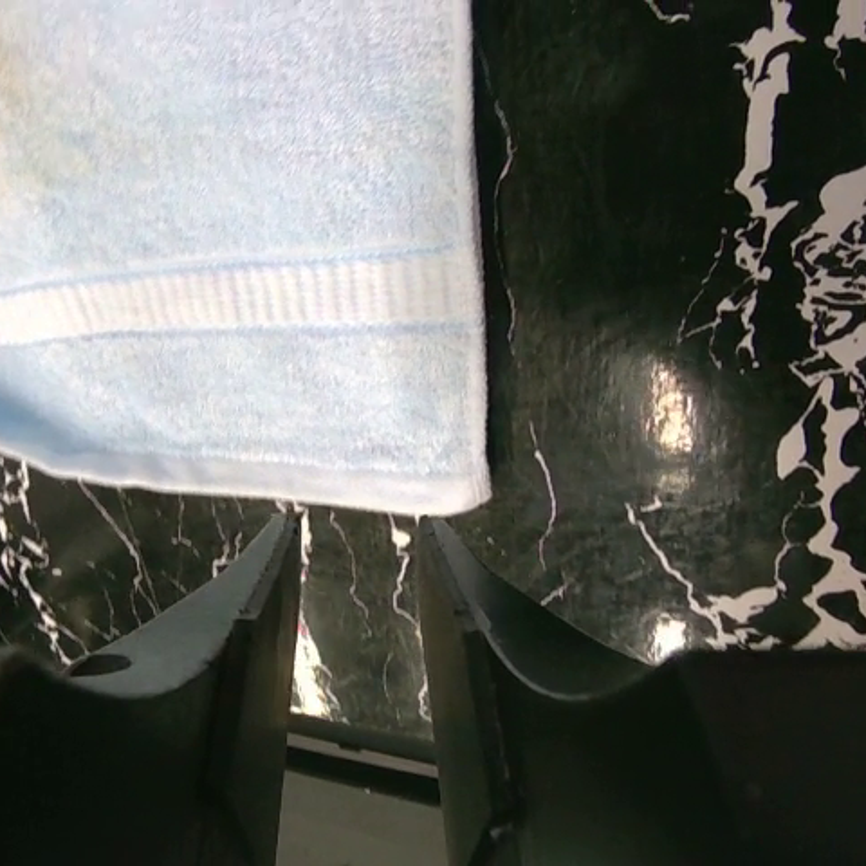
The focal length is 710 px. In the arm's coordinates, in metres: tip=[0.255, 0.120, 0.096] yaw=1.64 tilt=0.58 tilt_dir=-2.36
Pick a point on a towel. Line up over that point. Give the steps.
Towel: at (152, 244)
Where the gripper would land: (456, 409)
Gap right in the image ≈ -0.103 m
Gap up in the image ≈ 0.041 m
Image right, in the arm's axes = (cos(yaw), sin(yaw)) = (cos(1.64), sin(1.64)) = (-0.069, 0.998)
Image up, in the arm's axes = (-sin(yaw), cos(yaw)) = (-0.998, -0.069)
Move = gap right * image right + gap up * image up = -0.103 * (-0.069, 0.998) + 0.041 * (-0.998, -0.069) = (-0.034, -0.106) m
Goal = tip + move = (0.255, 0.120) + (-0.034, -0.106) = (0.221, 0.014) m
Length of the move = sqrt((-0.034)^2 + (-0.106)^2) = 0.111 m
Lined up already (within 0.02 m)? 0.111 >= 0.02, so no
